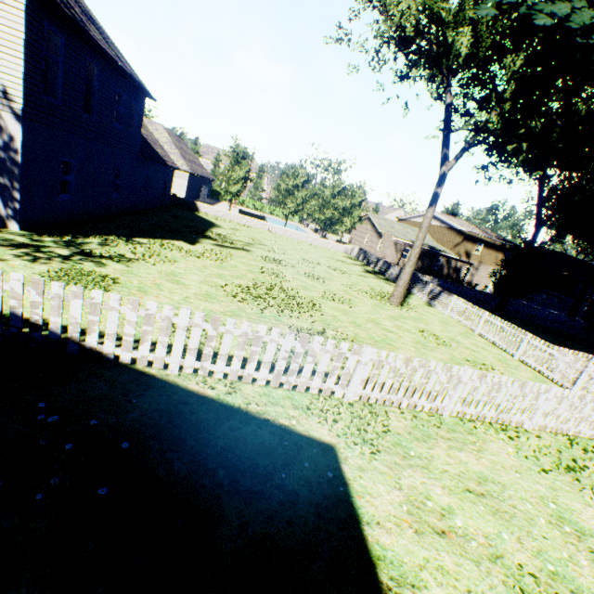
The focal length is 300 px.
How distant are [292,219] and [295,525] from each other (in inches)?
2492

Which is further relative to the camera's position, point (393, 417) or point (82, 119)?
point (82, 119)

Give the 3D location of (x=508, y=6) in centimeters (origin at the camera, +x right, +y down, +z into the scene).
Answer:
(839, -1156, 1180)

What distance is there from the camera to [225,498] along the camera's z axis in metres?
3.56

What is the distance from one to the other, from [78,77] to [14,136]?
12.7 ft

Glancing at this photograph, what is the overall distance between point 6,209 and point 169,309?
30.1ft

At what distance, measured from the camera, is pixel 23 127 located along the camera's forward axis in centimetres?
909

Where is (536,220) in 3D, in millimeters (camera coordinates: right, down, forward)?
(16838, -5374, 20844)

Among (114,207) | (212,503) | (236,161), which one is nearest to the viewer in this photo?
(212,503)

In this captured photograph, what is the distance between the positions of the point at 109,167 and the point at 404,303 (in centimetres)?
1747

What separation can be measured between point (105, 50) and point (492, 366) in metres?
19.3

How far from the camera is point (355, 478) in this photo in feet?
14.5

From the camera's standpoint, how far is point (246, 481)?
386 centimetres

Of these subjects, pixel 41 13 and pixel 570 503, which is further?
pixel 41 13

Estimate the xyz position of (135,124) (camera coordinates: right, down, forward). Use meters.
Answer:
(-9.23, -9.81, 16.92)

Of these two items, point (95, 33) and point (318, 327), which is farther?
point (95, 33)

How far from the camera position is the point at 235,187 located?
31844 mm

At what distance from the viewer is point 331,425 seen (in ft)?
17.5

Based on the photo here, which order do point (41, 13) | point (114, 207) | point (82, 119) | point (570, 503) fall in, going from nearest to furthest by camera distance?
point (570, 503) < point (41, 13) < point (82, 119) < point (114, 207)

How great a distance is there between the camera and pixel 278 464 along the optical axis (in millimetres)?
4254

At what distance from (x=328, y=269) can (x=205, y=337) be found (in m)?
14.8

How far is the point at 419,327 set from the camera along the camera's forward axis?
13.6 m

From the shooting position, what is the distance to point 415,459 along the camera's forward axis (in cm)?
519
